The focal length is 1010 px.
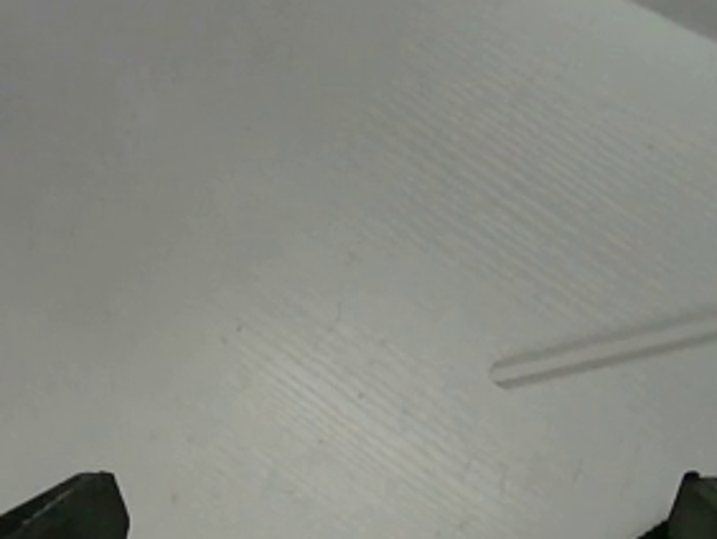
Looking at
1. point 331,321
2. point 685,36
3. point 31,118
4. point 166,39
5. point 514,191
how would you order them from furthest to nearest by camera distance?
point 31,118 → point 166,39 → point 331,321 → point 514,191 → point 685,36

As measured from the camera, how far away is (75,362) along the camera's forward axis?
407 millimetres

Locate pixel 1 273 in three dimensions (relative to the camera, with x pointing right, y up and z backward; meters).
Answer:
(-0.149, -0.002, -0.423)

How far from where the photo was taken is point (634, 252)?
300mm

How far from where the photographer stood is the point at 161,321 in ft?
1.26

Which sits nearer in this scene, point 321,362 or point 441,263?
point 441,263

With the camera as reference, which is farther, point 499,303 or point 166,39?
point 166,39

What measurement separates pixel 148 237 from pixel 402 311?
0.360 ft

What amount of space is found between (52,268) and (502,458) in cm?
20.1

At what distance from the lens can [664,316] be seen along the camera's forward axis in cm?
29.7

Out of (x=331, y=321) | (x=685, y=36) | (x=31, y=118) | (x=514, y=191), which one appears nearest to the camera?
(x=685, y=36)

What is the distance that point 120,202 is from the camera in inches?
15.40

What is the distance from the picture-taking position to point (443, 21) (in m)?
0.33

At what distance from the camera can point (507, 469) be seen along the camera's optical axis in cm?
32.2

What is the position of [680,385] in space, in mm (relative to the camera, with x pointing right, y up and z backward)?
(96, -35, -295)

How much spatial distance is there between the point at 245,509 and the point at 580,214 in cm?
16.6

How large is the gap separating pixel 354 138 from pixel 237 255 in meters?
0.06

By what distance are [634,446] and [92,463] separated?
22.0cm

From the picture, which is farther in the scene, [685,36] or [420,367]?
[420,367]

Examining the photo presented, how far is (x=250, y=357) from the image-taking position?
0.37 meters

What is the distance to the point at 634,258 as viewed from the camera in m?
0.30

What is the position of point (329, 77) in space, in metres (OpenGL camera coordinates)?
(-0.010, 0.064, -0.347)

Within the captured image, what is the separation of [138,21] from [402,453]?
0.19 m
